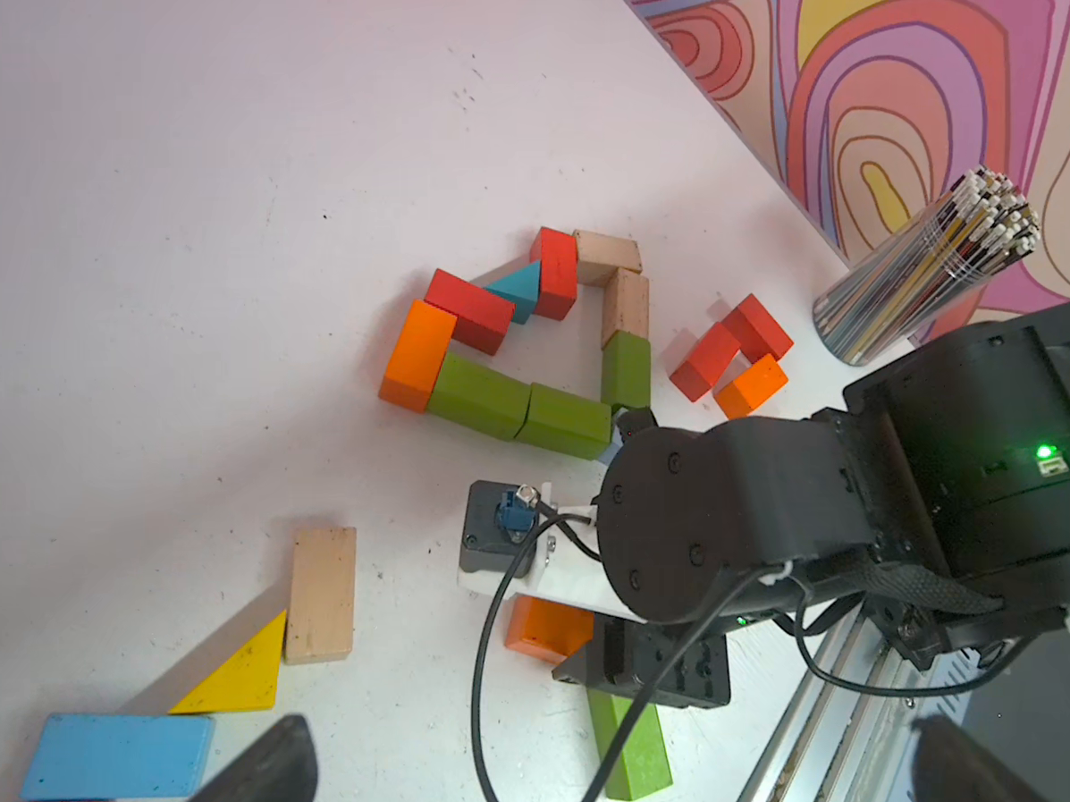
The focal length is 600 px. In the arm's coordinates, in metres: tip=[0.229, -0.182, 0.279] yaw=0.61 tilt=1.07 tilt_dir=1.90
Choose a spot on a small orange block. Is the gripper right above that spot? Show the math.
Small orange block: at (760, 383)
Spot straight below the gripper: (370, 774)
Error right in the image ≈ 0.260 m
Error up in the image ≈ 0.271 m
Image right, in the arm's axes = (cos(yaw), sin(yaw)) = (cos(0.61), sin(0.61)) = (0.820, 0.573)
Image up, in the arm's axes = (-sin(yaw), cos(yaw)) = (-0.573, 0.820)
Move = error right × image right + error up × image up = 0.260 × (0.820, 0.573) + 0.271 × (-0.573, 0.820) = (0.058, 0.371) m
Goal = tip + move = (0.229, -0.182) + (0.058, 0.371) = (0.287, 0.189) m
Length of the move = √(0.058² + 0.371²) = 0.376 m
Lined up (within 0.02 m)? 0.376 ≥ 0.02, so no
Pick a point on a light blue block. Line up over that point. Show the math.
Light blue block: at (98, 759)
Spot straight below the gripper: (370, 774)
Error right in the image ≈ -0.111 m
Error up in the image ≈ 0.004 m
Image right, in the arm's axes = (cos(yaw), sin(yaw)) = (cos(0.61), sin(0.61)) = (0.820, 0.573)
Image up, in the arm's axes = (-sin(yaw), cos(yaw)) = (-0.573, 0.820)
Move = error right × image right + error up × image up = -0.111 × (0.820, 0.573) + 0.004 × (-0.573, 0.820) = (-0.093, -0.060) m
Goal = tip + move = (0.229, -0.182) + (-0.093, -0.060) = (0.136, -0.242) m
Length of the move = √((-0.093)² + (-0.060)²) = 0.111 m
Lined up to begin with (within 0.02 m)? 0.111 ≥ 0.02, so no
